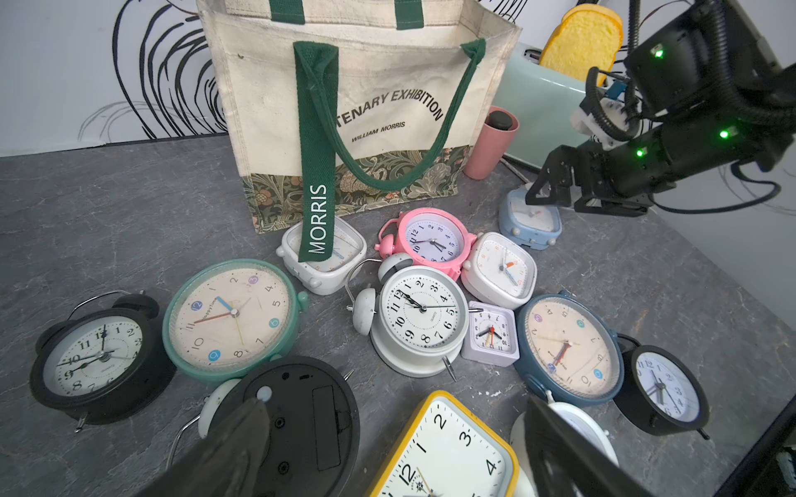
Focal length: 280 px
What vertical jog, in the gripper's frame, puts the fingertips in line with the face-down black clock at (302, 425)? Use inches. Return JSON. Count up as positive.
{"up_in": -5}
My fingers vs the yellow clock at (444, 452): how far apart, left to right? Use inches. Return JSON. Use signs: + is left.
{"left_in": -2}
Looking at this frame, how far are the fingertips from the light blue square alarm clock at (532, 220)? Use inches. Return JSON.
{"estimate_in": 17}
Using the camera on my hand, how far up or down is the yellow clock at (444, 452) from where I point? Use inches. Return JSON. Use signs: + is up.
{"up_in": -7}
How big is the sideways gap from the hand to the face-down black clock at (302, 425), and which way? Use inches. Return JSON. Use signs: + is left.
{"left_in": 3}
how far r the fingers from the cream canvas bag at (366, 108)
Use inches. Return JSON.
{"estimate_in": 11}
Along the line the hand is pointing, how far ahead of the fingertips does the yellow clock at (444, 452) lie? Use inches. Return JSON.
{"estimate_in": 3}
